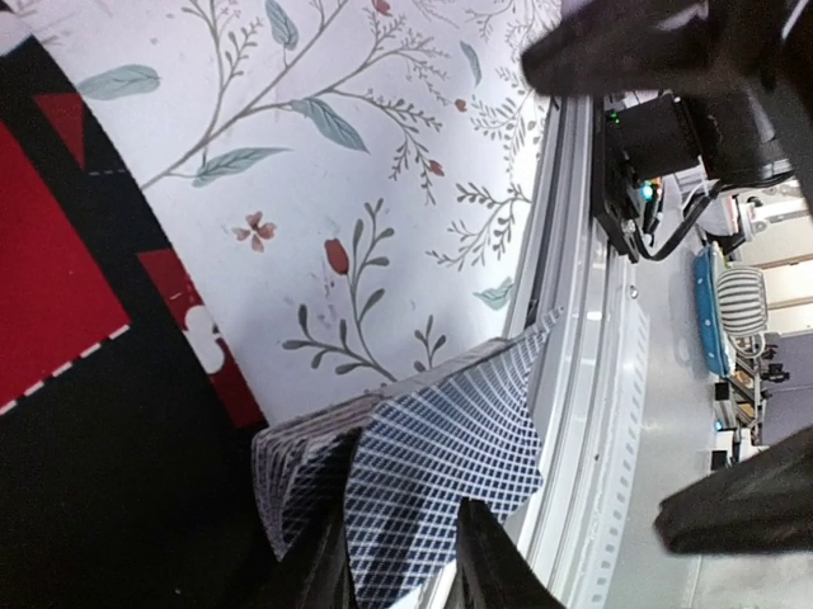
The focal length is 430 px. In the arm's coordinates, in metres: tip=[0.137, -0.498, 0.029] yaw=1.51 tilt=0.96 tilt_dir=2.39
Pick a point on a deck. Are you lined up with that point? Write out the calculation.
Deck: at (432, 444)
Where the gripper would land if lowered straight down: (401, 517)
Gap right in the picture ≈ 0.007 m
Gap up in the picture ≈ 0.017 m
Picture right, in the arm's axes = (cos(yaw), sin(yaw)) = (cos(1.51), sin(1.51)) = (0.061, 0.998)
Picture up, in the arm's axes = (-sin(yaw), cos(yaw)) = (-0.998, 0.061)
Move = gap right * picture right + gap up * picture up = 0.007 * (0.061, 0.998) + 0.017 * (-0.998, 0.061) = (-0.017, 0.008) m
Goal = tip + move = (0.137, -0.498) + (-0.017, 0.008) = (0.120, -0.490) m
Distance to move = sqrt((-0.017)^2 + 0.008^2) = 0.019 m
Lined up (within 0.02 m)? 0.019 < 0.02, so yes
